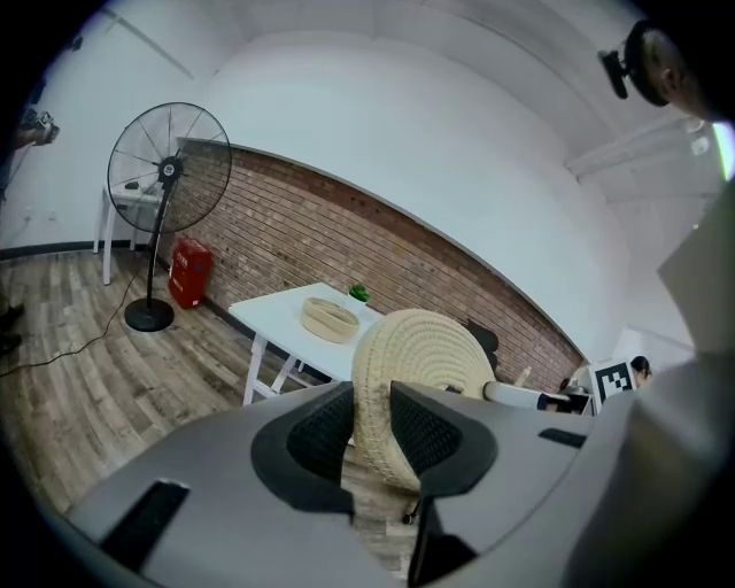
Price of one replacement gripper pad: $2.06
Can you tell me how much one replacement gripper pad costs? $2.06
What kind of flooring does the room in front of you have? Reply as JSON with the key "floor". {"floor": "wood-look planks"}
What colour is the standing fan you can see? Black
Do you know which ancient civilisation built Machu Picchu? The Inca
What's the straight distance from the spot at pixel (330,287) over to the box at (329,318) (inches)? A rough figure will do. 27
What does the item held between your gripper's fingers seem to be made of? It seems to be made of woven straw or a similar natural fibre.
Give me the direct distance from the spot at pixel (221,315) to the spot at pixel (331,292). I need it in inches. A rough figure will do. 45
